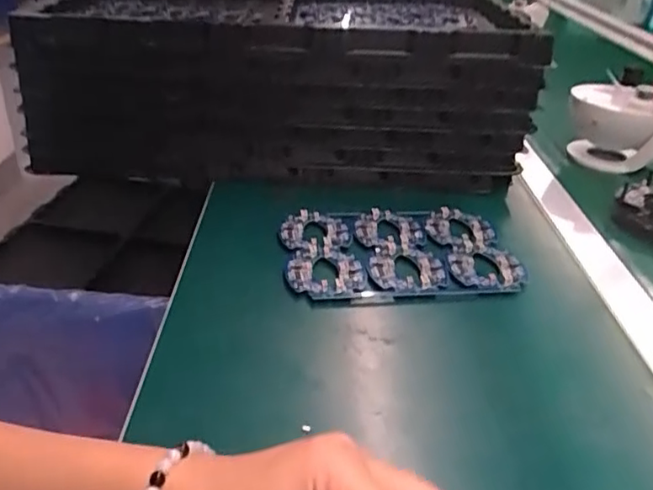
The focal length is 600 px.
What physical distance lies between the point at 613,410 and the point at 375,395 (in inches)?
6.01

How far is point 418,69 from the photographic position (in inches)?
24.31

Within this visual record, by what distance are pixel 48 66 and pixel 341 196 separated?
33.3 centimetres

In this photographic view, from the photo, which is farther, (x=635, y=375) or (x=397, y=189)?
(x=397, y=189)

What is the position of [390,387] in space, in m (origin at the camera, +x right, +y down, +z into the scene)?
(0.043, 0.096, 0.403)

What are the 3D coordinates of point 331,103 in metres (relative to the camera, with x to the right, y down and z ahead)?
(0.005, -0.147, 0.620)

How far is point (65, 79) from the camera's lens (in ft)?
1.923

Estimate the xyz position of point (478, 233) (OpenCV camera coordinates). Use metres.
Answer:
(0.144, -0.011, 0.573)

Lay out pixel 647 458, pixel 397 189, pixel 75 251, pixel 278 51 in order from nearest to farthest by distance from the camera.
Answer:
pixel 647 458 → pixel 278 51 → pixel 397 189 → pixel 75 251

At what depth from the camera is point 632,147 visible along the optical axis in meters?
0.760

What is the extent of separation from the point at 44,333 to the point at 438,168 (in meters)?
0.508

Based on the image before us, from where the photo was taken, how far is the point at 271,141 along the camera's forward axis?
62.7 centimetres

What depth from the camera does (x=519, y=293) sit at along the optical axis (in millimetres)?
503

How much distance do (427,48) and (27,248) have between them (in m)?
1.121

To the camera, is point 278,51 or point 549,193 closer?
point 278,51

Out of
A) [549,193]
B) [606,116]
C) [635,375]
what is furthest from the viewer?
[549,193]

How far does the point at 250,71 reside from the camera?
603 mm

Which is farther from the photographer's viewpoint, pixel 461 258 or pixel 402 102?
pixel 402 102

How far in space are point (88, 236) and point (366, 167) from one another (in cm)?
93.4

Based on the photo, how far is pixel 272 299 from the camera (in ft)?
1.556

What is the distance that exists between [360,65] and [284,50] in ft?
0.260

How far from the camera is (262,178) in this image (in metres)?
0.658

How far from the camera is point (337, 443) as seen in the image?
0.213 m
